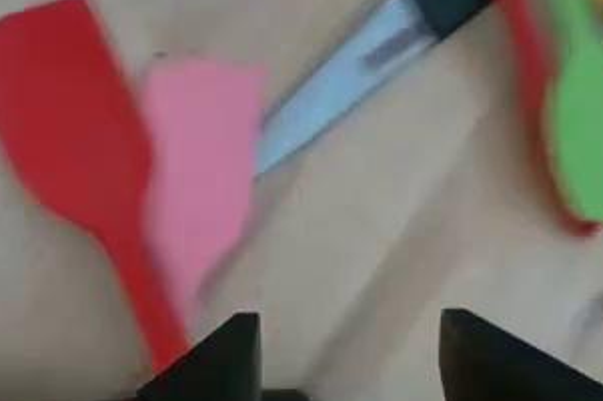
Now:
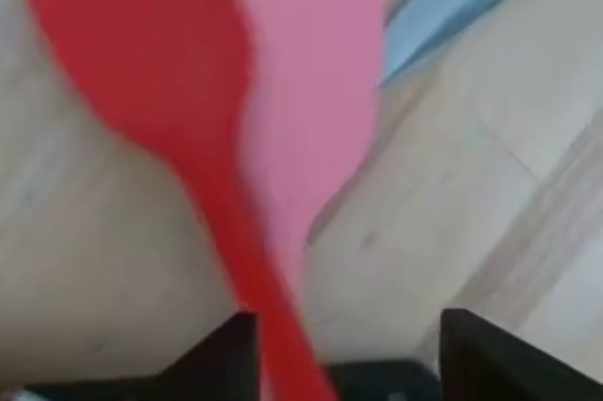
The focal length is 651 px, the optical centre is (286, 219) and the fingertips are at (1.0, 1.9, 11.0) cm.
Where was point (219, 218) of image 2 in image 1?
[129, 278]
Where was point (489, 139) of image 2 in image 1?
[349, 214]
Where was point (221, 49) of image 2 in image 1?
[130, 150]
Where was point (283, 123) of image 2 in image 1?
[181, 206]
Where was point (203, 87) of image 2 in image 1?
[118, 181]
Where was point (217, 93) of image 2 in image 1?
[127, 183]
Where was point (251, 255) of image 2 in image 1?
[157, 308]
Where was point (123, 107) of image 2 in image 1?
[59, 194]
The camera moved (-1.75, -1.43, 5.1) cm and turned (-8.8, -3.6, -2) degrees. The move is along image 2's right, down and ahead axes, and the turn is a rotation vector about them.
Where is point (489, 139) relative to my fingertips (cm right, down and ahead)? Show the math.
In image 1: (349, 214)
Lens distortion: small
Corrected for the turn = (349, 214) rotated by (8.8, 3.6, 2) degrees = (394, 116)
Shift in x = 394 - 489 = -95 px
Pixels from centre = 394 - 286 = 108 px
Depth = (focal length × move right - pixels from centre × move ahead) / shift = (651 × (-1.75) - 108 × 5.1) / (-95) = (-1139.25 - 550.8) / (-95) = -1690.05 / (-95) = 17.8 cm
Right of the camera = (x - centre x) × depth / focal length = (489 - 286) × 17.8 / 651 = 5.6 cm
Down from the camera = (y - centre y) × depth / focal length = (139 - 219) × 17.8 / 651 = -2.2 cm
From the fingertips = (right, down, depth) - fingertips = (5.6, -2.2, 17.8) - (1.0, 1.9, 11.0) = (4.6, -4.1, 6.8) cm
Is that point where the fingertips would close? no
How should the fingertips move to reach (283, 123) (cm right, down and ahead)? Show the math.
In image 1: (181, 206)
Lens distortion: small
Corrected for the turn = (181, 206) rotated by (8.8, 3.6, 2) degrees = (224, 102)
Shift in x = 224 - 283 = -59 px
Pixels from centre = 224 - 286 = -62 px
Depth = (focal length × move right - pixels from centre × move ahead) / shift = (651 × (-1.75) - (-62) × 5.1) / (-59) = (-1139.25 - (-316.2)) / (-59) = -823.05 / (-59) = 13.9 cm
Right of the camera = (x - centre x) × depth / focal length = (283 - 286) × 13.9 / 651 = -0.1 cm
Down from the camera = (y - centre y) × depth / focal length = (123 - 219) × 13.9 / 651 = -2.0 cm
From the fingertips = (right, down, depth) - fingertips = (-0.1, -2.0, 13.9) - (1.0, 1.9, 11.0) = (-1.1, -3.9, 2.9) cm
Is that point where the fingertips would close? no
